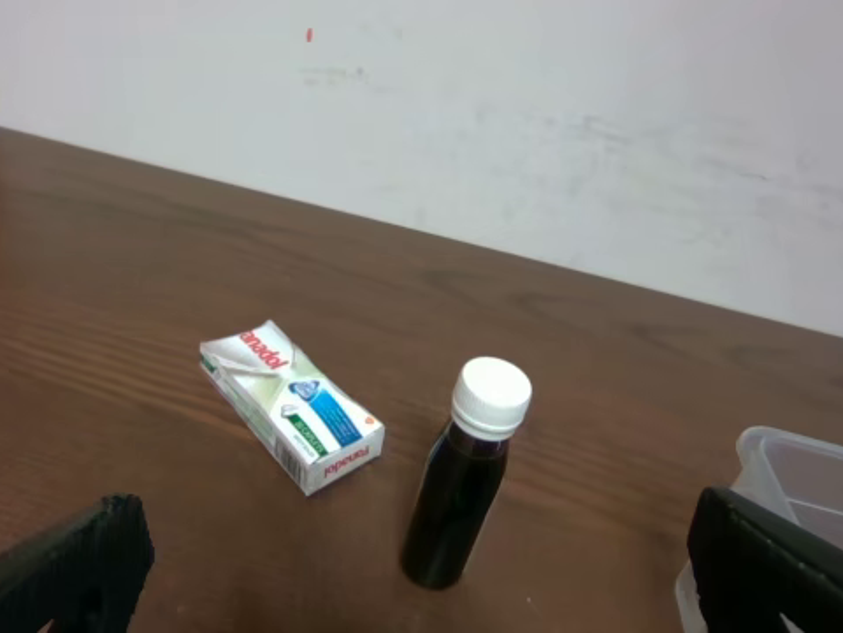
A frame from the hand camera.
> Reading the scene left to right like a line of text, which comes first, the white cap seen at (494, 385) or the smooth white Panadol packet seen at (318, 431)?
the smooth white Panadol packet
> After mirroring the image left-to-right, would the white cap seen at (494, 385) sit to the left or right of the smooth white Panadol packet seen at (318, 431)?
left
